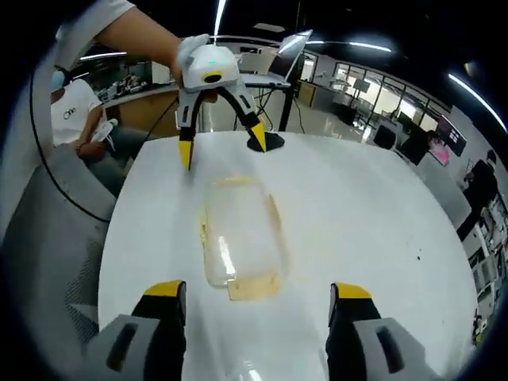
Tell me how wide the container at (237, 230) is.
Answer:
The estimated width of the container at (237, 230) is 11cm.
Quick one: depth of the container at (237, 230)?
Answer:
In this image, the depth of the container at (237, 230) is roughly 24cm.
